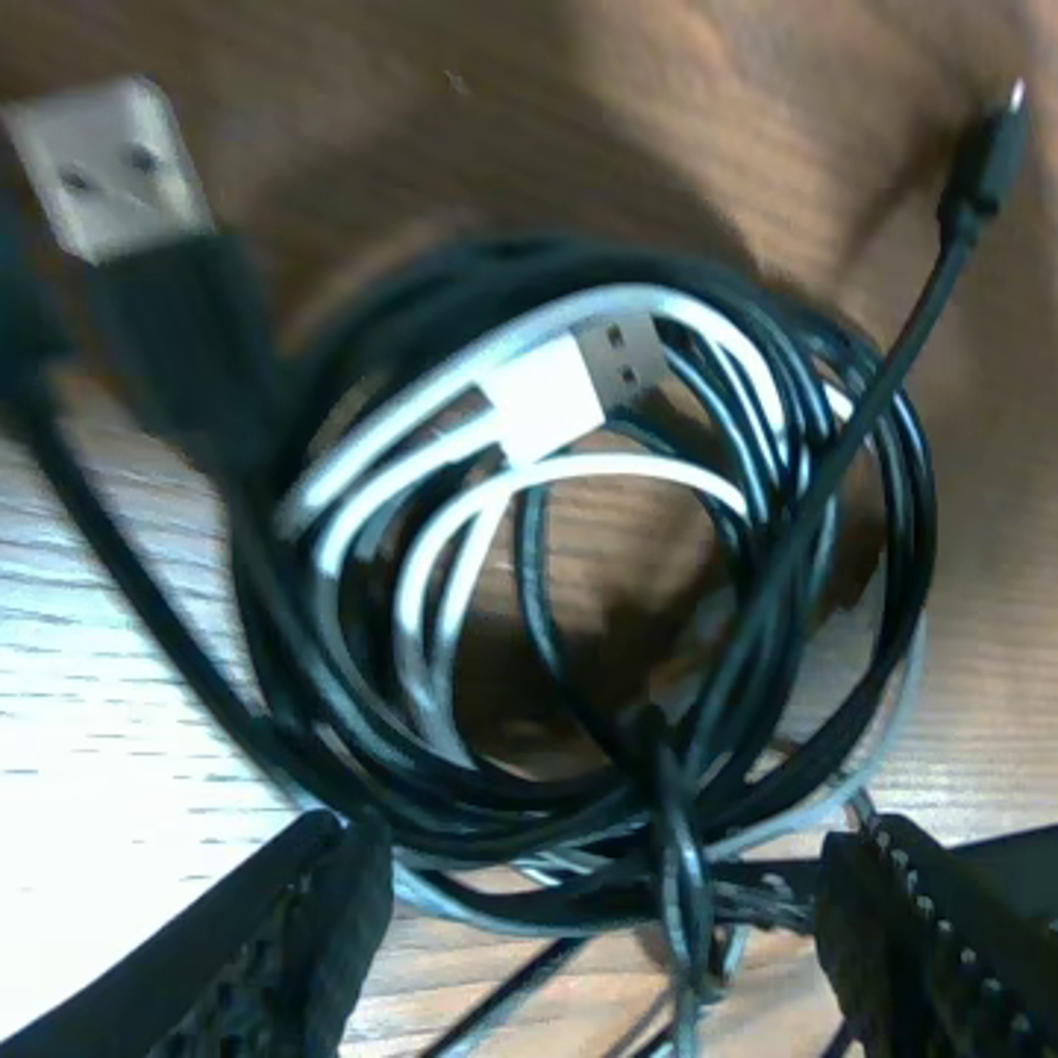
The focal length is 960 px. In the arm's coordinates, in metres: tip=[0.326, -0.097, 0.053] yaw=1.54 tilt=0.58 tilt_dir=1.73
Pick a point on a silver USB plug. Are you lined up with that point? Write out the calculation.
Silver USB plug: pixel (95, 136)
Where the gripper would land: (398, 650)
Offset right in the picture ≈ -0.029 m
Offset up in the picture ≈ 0.068 m
Picture right, in the arm's axes = (cos(yaw), sin(yaw)) = (cos(1.54), sin(1.54)) = (0.031, 1.000)
Picture up, in the arm's axes = (-sin(yaw), cos(yaw)) = (-1.000, 0.031)
Move = offset right * picture right + offset up * picture up = -0.029 * (0.031, 1.000) + 0.068 * (-1.000, 0.031) = (-0.069, -0.027) m
Target = tip + move = (0.326, -0.097) + (-0.069, -0.027) = (0.257, -0.124) m
Length of the move = sqrt((-0.069)^2 + (-0.027)^2) = 0.074 m
Lined up (within 0.02 m)? 0.074 >= 0.02, so no
